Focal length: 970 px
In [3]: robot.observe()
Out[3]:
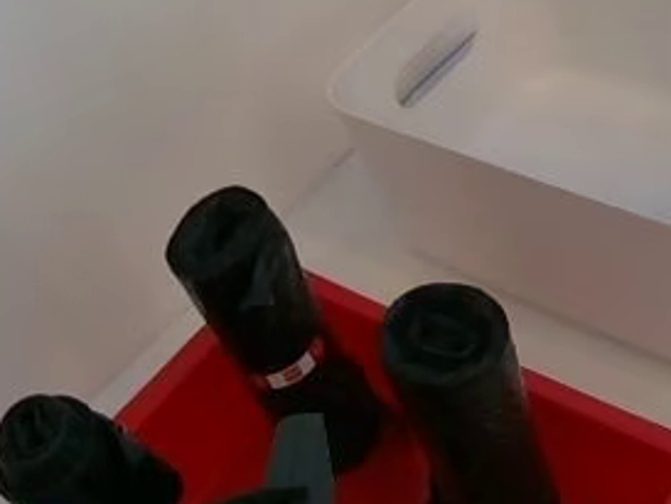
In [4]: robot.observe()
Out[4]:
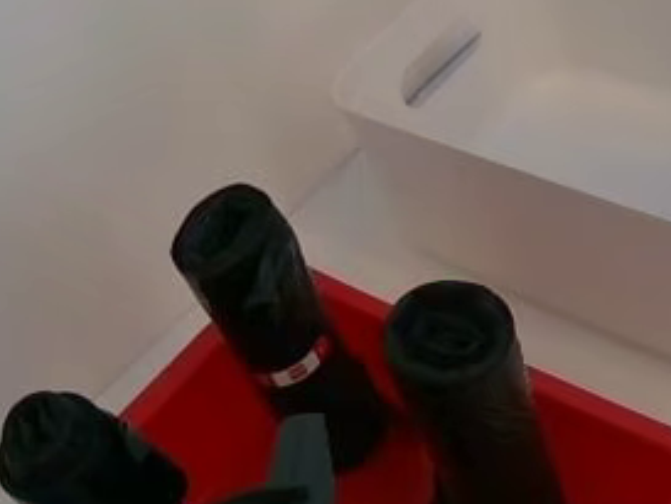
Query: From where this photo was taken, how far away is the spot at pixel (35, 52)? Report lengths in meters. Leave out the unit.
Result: 0.475
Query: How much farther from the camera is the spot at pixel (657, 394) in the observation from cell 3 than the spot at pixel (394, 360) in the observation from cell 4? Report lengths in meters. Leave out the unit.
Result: 0.145
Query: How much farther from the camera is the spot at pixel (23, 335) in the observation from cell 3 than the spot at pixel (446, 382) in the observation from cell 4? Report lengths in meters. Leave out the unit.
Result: 0.219
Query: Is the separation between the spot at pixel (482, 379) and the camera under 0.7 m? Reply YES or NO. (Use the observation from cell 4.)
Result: YES.
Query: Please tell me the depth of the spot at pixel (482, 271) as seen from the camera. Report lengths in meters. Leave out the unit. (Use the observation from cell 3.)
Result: 0.534
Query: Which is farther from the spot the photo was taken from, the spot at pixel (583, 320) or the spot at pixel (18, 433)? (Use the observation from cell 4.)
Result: spot at pixel (583, 320)
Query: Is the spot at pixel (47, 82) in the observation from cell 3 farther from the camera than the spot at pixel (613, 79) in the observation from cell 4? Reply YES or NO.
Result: NO.
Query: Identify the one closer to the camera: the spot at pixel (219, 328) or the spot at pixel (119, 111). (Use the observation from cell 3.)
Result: spot at pixel (219, 328)
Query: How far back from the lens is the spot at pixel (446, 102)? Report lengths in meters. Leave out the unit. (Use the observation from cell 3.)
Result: 0.598
